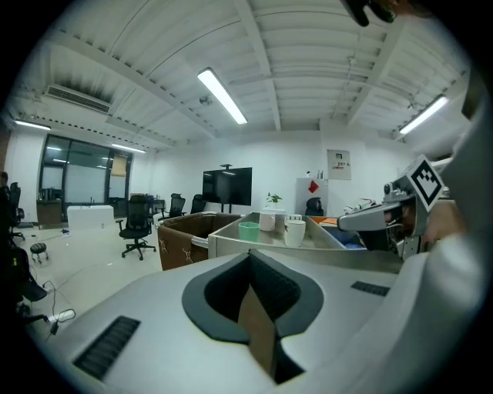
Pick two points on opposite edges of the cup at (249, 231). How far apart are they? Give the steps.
Actual span ≈ 6.3 cm
Endpoints: (238, 231), (259, 231)
Span in the image = 259 − 238 = 21 px
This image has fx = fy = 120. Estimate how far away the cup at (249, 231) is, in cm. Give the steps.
Depth = focal length × actual span ÷ span in the image = 120 × 6.3 ÷ 21 = 36.0 cm
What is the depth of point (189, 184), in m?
3.27
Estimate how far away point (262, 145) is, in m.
2.56
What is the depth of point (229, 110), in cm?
156.4
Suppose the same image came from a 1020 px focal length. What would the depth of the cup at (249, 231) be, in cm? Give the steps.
Depth = focal length × actual span ÷ span in the image = 1020 × 6.3 ÷ 21 = 306.0 cm
